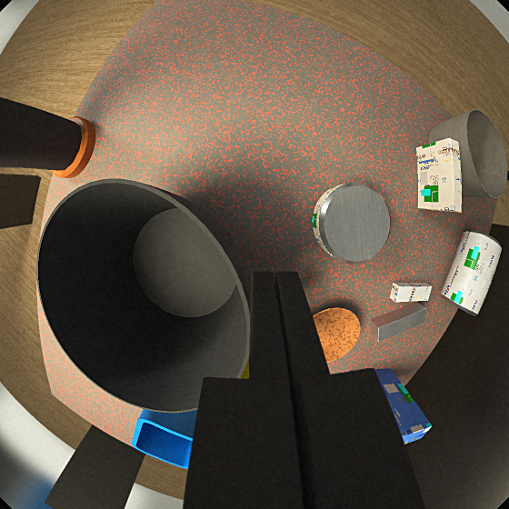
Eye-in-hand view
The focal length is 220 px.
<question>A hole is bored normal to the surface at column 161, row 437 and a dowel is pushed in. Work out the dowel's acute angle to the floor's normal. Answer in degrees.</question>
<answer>~90°</answer>
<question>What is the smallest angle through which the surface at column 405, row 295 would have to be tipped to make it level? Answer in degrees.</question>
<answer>~0°</answer>
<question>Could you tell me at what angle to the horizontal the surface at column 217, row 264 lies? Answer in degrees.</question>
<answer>~0°</answer>
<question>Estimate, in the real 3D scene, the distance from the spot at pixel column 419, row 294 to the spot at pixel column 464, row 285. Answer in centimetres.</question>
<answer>~7.2 centimetres</answer>
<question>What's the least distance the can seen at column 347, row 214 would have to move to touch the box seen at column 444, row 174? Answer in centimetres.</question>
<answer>~7.0 centimetres</answer>
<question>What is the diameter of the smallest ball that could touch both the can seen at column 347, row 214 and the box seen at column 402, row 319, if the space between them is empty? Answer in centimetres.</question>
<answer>~9.5 centimetres</answer>
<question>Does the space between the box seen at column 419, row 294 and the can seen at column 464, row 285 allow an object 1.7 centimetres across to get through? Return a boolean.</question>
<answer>true</answer>
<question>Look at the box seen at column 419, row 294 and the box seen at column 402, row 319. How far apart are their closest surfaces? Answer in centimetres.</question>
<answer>~0.8 centimetres</answer>
